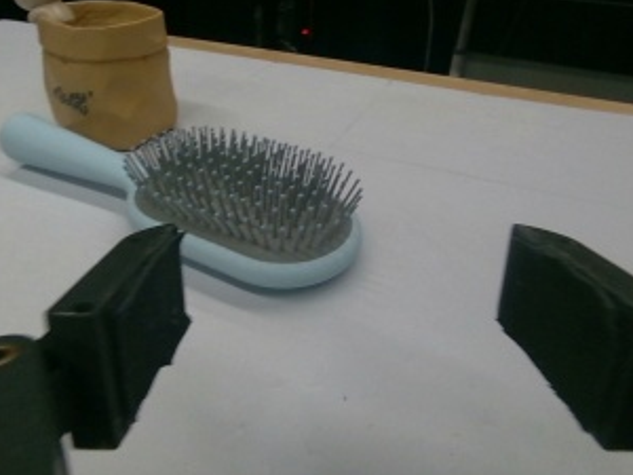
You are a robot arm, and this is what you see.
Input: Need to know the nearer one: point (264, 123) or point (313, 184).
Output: Between point (264, 123) and point (313, 184), the one closer to the camera is point (313, 184).
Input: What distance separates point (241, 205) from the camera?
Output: Looking through the camera, point (241, 205) is about 193 mm away.
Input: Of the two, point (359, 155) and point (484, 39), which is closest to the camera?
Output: Between point (359, 155) and point (484, 39), the lens is nearest to point (359, 155).
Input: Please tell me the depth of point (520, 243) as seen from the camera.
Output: The distance between the camera and point (520, 243) comes out to 93 mm.
